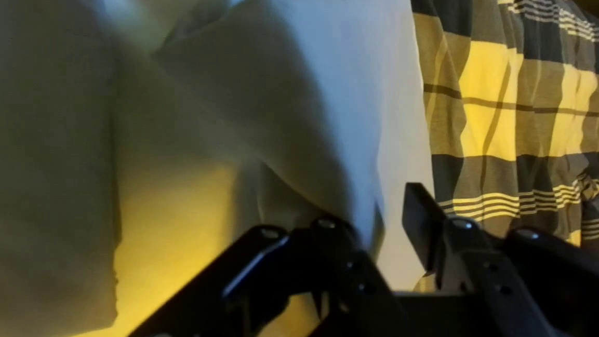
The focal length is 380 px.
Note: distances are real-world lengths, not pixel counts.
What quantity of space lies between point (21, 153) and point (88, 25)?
6.3 centimetres

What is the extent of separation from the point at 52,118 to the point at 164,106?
4.9 cm

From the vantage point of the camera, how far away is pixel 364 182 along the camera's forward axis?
0.143 metres

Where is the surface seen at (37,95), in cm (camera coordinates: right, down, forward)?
(-11.4, -3.2, 16.6)

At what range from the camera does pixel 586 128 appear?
73.5 cm

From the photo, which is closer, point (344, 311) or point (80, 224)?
point (344, 311)

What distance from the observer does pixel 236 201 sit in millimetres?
223

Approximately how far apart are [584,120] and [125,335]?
33.25 inches

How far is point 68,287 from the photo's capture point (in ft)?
0.586

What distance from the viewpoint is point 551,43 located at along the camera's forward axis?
1.993ft

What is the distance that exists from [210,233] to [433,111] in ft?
1.102

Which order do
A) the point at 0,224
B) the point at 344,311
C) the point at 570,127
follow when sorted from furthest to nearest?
the point at 570,127 → the point at 0,224 → the point at 344,311

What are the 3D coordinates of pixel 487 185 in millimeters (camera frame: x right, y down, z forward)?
(277, 25, 561)

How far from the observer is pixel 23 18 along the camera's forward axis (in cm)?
16.1

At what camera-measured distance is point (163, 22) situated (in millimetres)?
189

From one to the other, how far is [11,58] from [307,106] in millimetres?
128

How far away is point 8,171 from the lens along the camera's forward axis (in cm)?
16.5

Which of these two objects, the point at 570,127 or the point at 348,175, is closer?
the point at 348,175

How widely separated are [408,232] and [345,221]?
41 mm

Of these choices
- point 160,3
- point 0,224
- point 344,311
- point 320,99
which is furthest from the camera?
point 160,3

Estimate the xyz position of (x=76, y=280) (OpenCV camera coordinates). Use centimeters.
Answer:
(-10.4, 5.2, 17.9)

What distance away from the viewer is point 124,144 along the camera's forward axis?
189 mm

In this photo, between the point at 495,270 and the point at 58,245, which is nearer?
the point at 495,270
